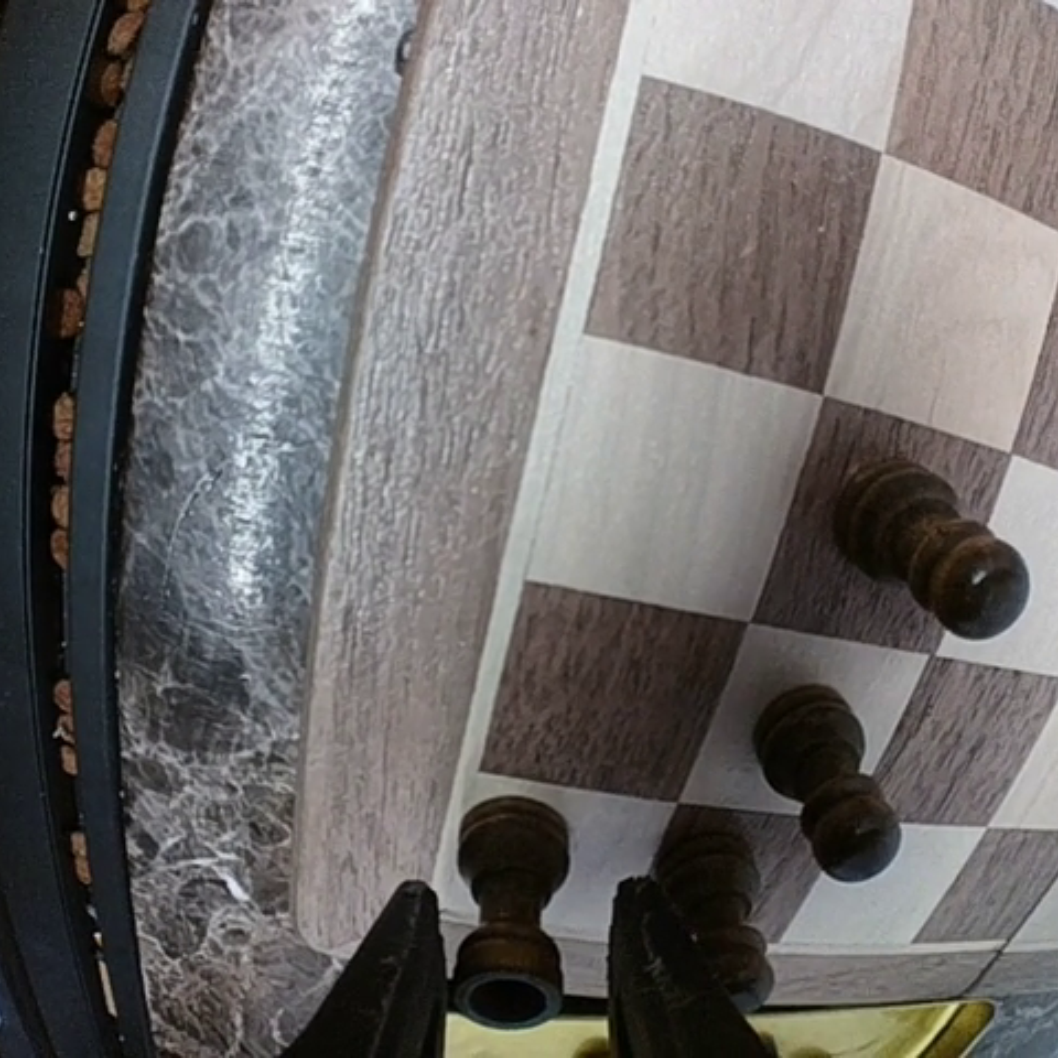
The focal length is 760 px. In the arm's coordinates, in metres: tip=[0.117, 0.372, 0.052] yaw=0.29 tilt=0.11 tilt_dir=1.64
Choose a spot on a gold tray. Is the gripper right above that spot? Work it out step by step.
Gold tray: at (913, 1030)
Spot straight below the gripper: (527, 914)
Error right in the image ~ 0.114 m
Error up in the image ~ -0.118 m
Image right, in the arm's axes = (cos(yaw), sin(yaw)) = (cos(0.29), sin(0.29)) = (0.958, 0.286)
Image up, in the arm's axes = (-sin(yaw), cos(yaw)) = (-0.286, 0.958)
Move = error right * image right + error up * image up = 0.114 * (0.958, 0.286) + (-0.118) * (-0.286, 0.958) = (0.143, -0.080) m
New position = tip + move = (0.117, 0.372) + (0.143, -0.080) = (0.260, 0.292) m
Length of the move = sqrt(0.143**2 + (-0.080)**2) = 0.164 m
Lined up (within 0.02 m)? 0.164 >= 0.02, so no
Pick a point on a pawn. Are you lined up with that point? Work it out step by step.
Pawn: at (900, 527)
Spot straight below the gripper: (527, 914)
Error right in the image ~ 0.042 m
Error up in the image ~ 0.054 m
Image right, in the arm's axes = (cos(yaw), sin(yaw)) = (cos(0.29), sin(0.29)) = (0.958, 0.286)
Image up, in the arm's axes = (-sin(yaw), cos(yaw)) = (-0.286, 0.958)
Move = error right * image right + error up * image up = 0.042 * (0.958, 0.286) + 0.054 * (-0.286, 0.958) = (0.025, 0.064) m
New position = tip + move = (0.117, 0.372) + (0.025, 0.064) = (0.142, 0.436) m
Length of the move = sqrt(0.025**2 + 0.064**2) = 0.069 m
Lined up (within 0.02 m)? 0.069 >= 0.02, so no
